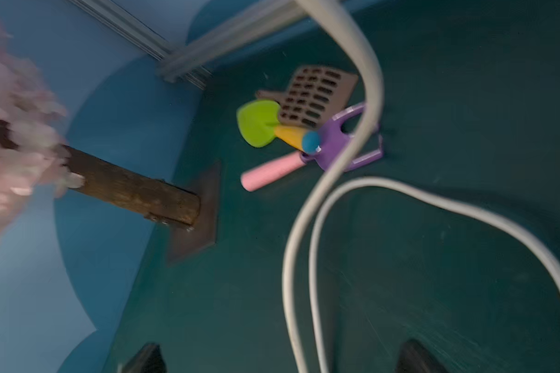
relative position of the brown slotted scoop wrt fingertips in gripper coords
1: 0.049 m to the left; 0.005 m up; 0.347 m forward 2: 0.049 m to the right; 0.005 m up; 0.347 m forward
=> 2
